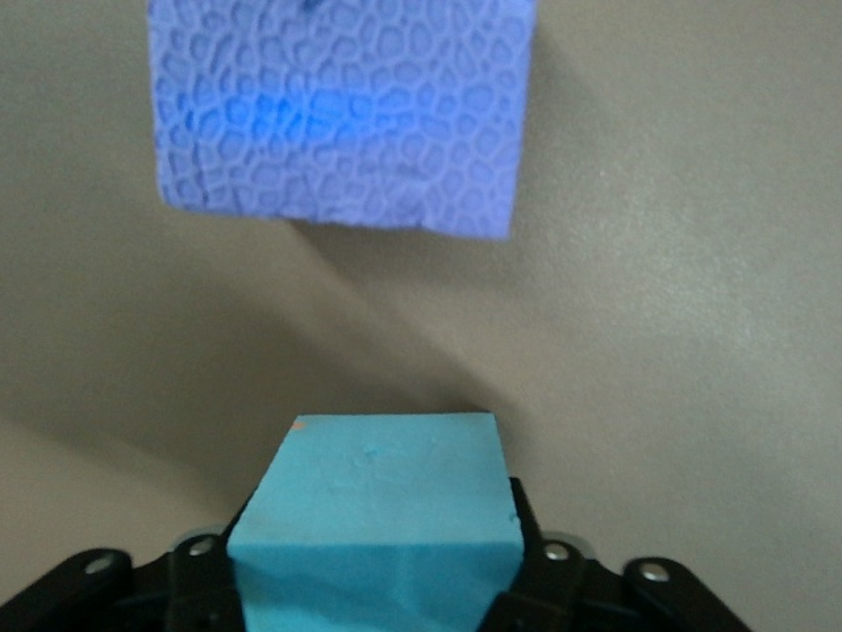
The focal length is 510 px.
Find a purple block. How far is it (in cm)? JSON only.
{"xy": [355, 112], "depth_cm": 7.6}
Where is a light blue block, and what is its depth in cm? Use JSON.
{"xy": [378, 526], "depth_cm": 10.8}
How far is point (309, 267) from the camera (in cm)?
14.3
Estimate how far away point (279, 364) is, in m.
0.15
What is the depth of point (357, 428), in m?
0.15
